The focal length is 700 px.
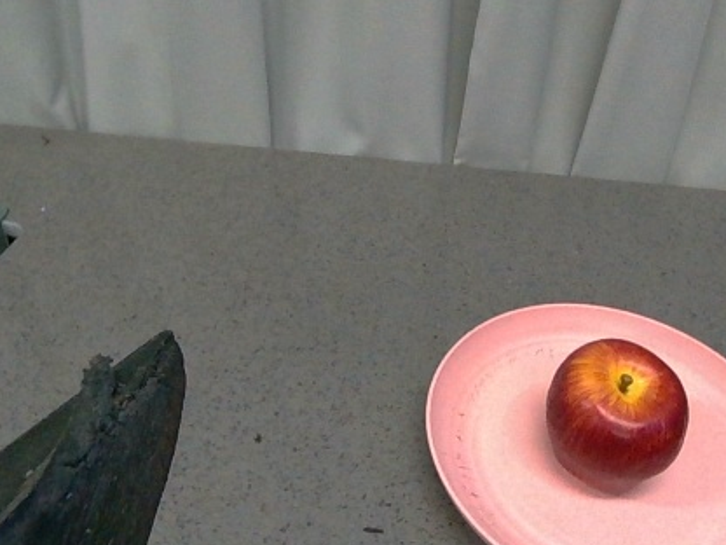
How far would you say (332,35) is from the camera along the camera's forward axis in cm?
68.9

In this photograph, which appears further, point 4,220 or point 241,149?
point 241,149

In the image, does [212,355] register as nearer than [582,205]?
Yes

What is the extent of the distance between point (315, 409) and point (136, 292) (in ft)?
0.628

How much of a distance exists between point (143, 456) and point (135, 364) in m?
0.011

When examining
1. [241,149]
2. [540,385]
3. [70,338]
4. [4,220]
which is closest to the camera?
[540,385]

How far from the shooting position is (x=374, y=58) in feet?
2.263

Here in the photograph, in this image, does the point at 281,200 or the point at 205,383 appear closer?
the point at 205,383

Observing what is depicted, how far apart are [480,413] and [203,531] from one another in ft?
0.596

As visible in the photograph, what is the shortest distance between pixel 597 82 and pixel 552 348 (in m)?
0.309

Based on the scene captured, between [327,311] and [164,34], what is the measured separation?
0.360m

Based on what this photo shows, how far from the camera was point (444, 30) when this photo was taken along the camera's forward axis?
0.662 meters

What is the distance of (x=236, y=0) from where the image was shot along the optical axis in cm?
67.4

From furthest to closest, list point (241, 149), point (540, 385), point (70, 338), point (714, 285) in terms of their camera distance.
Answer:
point (241, 149) → point (714, 285) → point (70, 338) → point (540, 385)

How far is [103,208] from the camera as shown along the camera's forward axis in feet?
2.175

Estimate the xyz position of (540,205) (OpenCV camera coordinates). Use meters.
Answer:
(0.178, -0.067, 0.687)

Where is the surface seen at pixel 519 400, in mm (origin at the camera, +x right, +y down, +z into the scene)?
(105, 86, 467)

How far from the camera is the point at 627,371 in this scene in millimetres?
394

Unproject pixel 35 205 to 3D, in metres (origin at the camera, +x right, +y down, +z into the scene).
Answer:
(-0.305, -0.064, 0.664)

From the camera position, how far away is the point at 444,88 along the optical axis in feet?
2.293

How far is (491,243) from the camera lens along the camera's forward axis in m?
0.630

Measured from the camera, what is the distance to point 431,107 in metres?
0.711

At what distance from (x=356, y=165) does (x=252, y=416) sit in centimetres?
35.6
